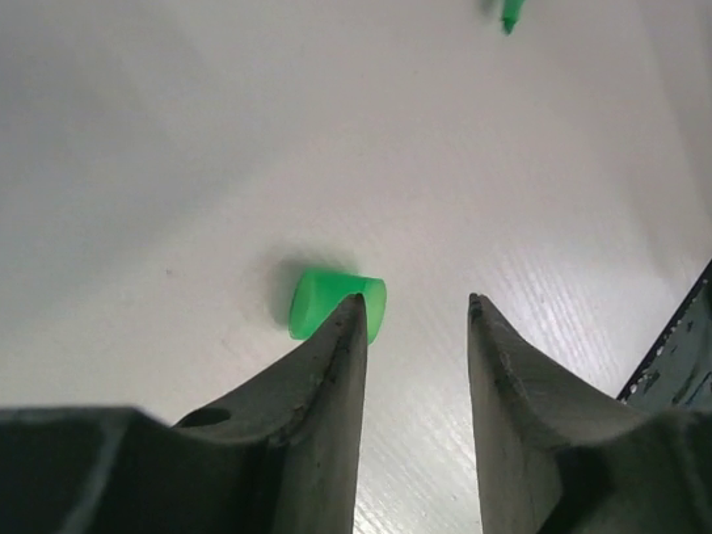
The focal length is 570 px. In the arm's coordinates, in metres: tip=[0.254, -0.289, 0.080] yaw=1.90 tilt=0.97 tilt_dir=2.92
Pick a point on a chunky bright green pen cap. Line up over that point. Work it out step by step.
Chunky bright green pen cap: at (325, 285)
Going straight down, the gripper lands at: (308, 273)
Error right in the picture ≈ 0.004 m
Error up in the picture ≈ -0.004 m
Picture right, in the arm's axes = (cos(yaw), sin(yaw)) = (cos(1.90), sin(1.90)) = (-0.323, 0.946)
Picture up, in the arm's axes = (-sin(yaw), cos(yaw)) = (-0.946, -0.323)
Move = error right · picture right + error up · picture up = 0.004 · (-0.323, 0.946) + (-0.004) · (-0.946, -0.323) = (0.002, 0.005) m
Target = tip + move = (0.254, -0.289) + (0.002, 0.005) = (0.256, -0.284) m
Distance to move = √(0.002² + 0.005²) = 0.005 m
Lined up before moving (within 0.02 m)? 0.005 < 0.02, so yes
